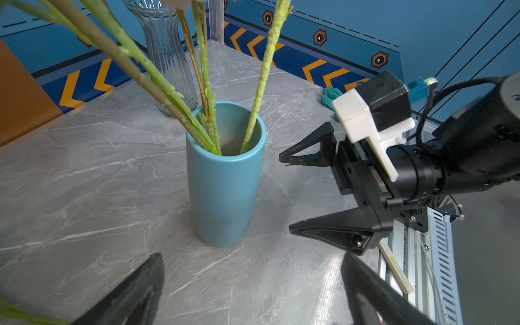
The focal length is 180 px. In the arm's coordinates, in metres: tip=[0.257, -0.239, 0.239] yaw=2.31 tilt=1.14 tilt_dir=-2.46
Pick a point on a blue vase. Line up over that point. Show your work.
Blue vase: at (223, 177)
Spot straight below the gripper: (234, 297)
Offset right in the picture ≈ -0.021 m
Offset up in the picture ≈ 0.068 m
Picture right, in the arm's axes = (cos(yaw), sin(yaw)) = (cos(2.31), sin(2.31)) = (-0.674, 0.739)
Picture up, in the arm's axes = (-sin(yaw), cos(yaw)) = (-0.739, -0.674)
Move = offset right * picture right + offset up * picture up = -0.021 * (-0.674, 0.739) + 0.068 * (-0.739, -0.674) = (-0.036, -0.061) m
Target = tip + move = (0.257, -0.239) + (-0.036, -0.061) = (0.221, -0.300) m
Length of the move = sqrt((-0.036)^2 + (-0.061)^2) = 0.071 m
Lined up to begin with (within 0.02 m)? 0.071 >= 0.02, so no
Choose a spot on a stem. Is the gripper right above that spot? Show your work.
Stem: at (269, 51)
Spot straight below the gripper: (234, 297)
Offset right in the picture ≈ 0.008 m
Offset up in the picture ≈ 0.114 m
Picture right, in the arm's axes = (cos(yaw), sin(yaw)) = (cos(2.31), sin(2.31)) = (-0.674, 0.739)
Picture up, in the arm's axes = (-sin(yaw), cos(yaw)) = (-0.739, -0.674)
Move = offset right * picture right + offset up * picture up = 0.008 * (-0.674, 0.739) + 0.114 * (-0.739, -0.674) = (-0.090, -0.071) m
Target = tip + move = (0.257, -0.239) + (-0.090, -0.071) = (0.167, -0.310) m
Length of the move = sqrt((-0.090)^2 + (-0.071)^2) = 0.115 m
Lined up (within 0.02 m)? 0.115 >= 0.02, so no
